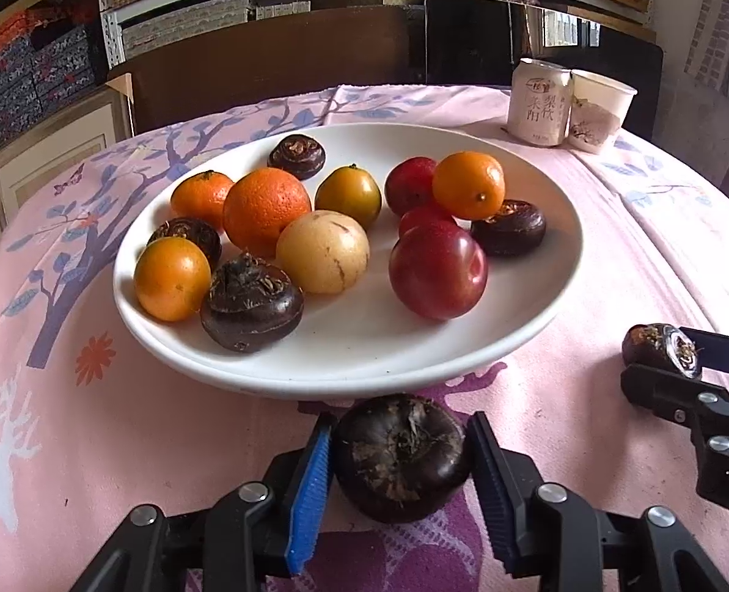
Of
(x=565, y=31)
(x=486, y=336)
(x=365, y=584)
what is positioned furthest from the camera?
(x=565, y=31)

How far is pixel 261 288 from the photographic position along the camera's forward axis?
5.75 inches

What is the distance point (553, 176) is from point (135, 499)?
0.362 meters

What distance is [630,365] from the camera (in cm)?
13.4

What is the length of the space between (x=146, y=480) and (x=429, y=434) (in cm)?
11.5

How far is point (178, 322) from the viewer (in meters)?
0.154

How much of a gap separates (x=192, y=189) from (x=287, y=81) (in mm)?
947

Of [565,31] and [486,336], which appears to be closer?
[486,336]

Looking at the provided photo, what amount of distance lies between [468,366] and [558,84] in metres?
0.338

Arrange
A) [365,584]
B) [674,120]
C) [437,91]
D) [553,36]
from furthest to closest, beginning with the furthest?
[553,36] → [674,120] → [437,91] → [365,584]

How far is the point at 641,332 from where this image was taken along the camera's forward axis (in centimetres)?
13.6

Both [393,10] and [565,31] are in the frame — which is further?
[565,31]

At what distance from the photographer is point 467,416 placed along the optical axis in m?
0.136

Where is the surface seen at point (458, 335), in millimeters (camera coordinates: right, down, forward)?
(39, 16, 152)

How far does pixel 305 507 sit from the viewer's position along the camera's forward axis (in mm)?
76

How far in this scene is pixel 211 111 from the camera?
0.950 metres

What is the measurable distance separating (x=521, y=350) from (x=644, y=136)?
1.526 metres

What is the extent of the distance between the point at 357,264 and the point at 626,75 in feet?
4.757

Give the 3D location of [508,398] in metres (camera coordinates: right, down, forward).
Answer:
(0.058, 0.041, 0.140)

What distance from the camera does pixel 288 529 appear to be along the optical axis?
6.7 cm

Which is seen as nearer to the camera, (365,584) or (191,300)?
(365,584)

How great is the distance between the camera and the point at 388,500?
3.79 inches

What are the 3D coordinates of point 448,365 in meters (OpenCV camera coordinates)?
(0.025, 0.021, 0.108)
